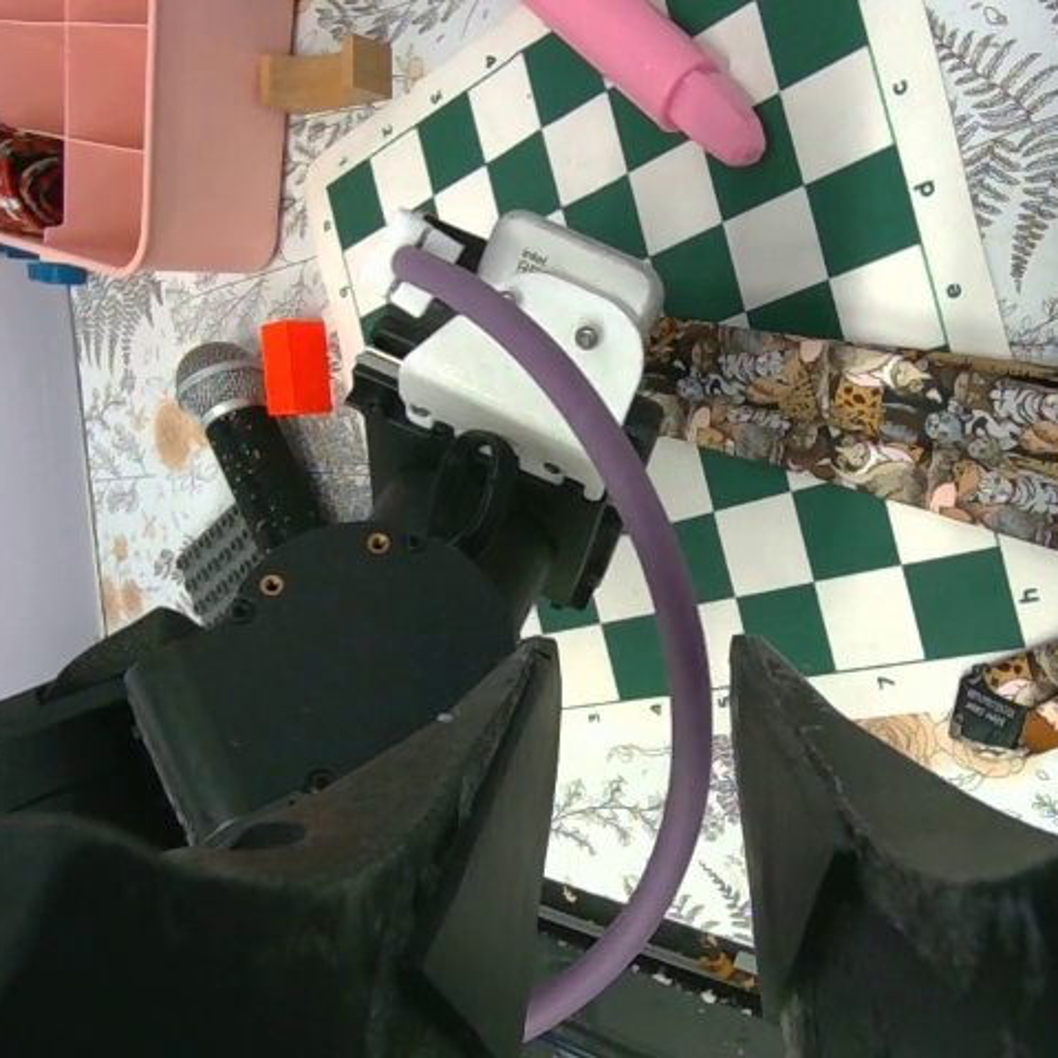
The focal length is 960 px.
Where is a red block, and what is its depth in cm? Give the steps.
Position in the image: (298, 380)
Opposite edges: (293, 321), (300, 414)
Span in the image = sqrt((300 - 293)**2 + (414 - 321)**2) = 93 px
True span ~ 5.0 cm
Depth = focal length * true span / span in the image = 960 * 5.0 / 93 = 51.6 cm
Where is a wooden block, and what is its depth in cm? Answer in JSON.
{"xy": [305, 82], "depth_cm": 49.1}
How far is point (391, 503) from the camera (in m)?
0.272
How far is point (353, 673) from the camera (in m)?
0.178
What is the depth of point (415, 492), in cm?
27.2
